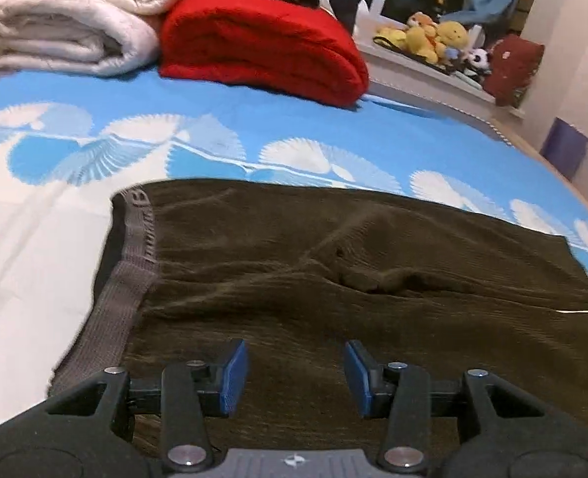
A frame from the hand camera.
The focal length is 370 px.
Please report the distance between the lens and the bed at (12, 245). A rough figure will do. 34 cm
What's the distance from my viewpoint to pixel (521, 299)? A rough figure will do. 49 cm
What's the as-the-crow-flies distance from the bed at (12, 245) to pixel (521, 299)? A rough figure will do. 70 cm
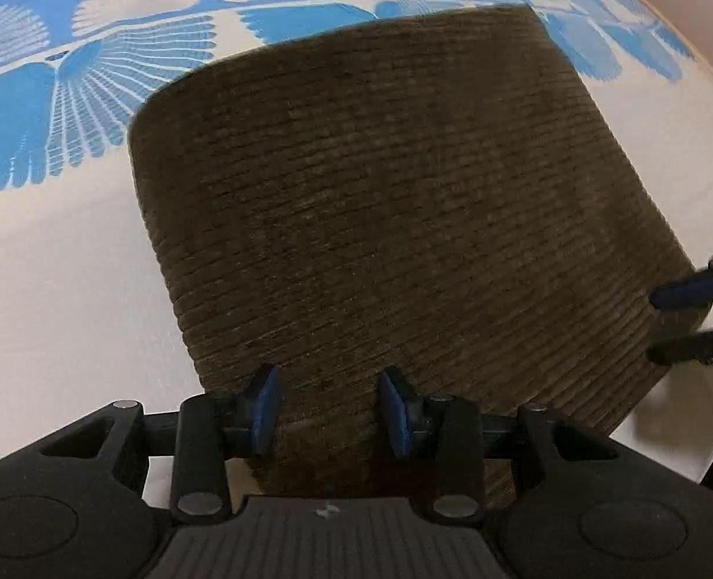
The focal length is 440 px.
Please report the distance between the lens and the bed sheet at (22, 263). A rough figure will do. 18 cm
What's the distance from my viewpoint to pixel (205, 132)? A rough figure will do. 16 cm
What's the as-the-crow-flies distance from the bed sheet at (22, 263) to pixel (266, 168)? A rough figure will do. 15 cm
